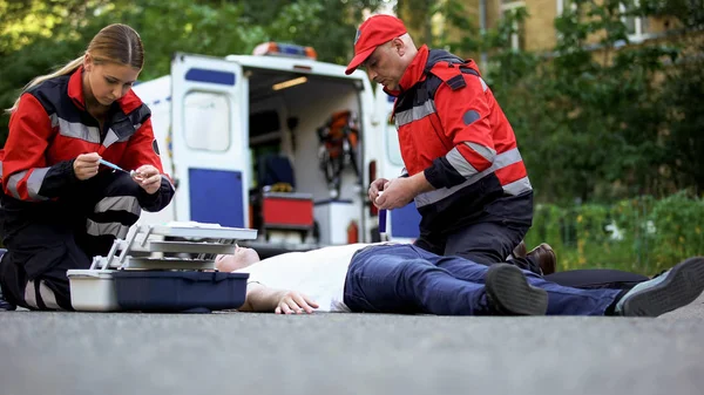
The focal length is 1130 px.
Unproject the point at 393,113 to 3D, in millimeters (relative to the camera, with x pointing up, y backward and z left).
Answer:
(428, -5715, -211)

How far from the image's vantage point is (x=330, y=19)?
2314 centimetres

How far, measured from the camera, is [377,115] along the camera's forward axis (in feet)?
38.4

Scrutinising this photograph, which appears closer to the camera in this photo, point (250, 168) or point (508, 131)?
point (508, 131)

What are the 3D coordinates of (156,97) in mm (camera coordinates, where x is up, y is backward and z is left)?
(953, -10789, 1867)

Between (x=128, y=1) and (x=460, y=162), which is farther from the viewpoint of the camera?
(x=128, y=1)

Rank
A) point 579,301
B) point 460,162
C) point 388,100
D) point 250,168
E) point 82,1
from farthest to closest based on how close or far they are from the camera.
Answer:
point 82,1
point 250,168
point 388,100
point 460,162
point 579,301

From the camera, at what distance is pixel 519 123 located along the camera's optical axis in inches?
589

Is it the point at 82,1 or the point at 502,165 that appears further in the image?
the point at 82,1

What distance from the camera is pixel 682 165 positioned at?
47.3ft

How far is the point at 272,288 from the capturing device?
5383 millimetres

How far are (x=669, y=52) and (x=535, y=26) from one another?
24.3 ft

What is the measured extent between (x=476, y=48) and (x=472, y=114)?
35.3ft

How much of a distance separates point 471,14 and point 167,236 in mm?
18587

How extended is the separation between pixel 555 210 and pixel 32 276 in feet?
25.0

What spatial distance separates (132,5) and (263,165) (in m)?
9.50

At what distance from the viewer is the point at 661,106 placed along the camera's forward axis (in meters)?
14.7

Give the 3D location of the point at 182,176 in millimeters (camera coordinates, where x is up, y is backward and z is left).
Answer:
(189, -10094, 1516)

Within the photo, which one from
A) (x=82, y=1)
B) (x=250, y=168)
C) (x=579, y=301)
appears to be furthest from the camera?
(x=82, y=1)

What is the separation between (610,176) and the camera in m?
14.1

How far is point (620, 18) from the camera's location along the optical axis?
49.0 feet

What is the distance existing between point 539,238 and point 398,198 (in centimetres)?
729

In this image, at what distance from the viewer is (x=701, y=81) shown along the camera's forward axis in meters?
14.8
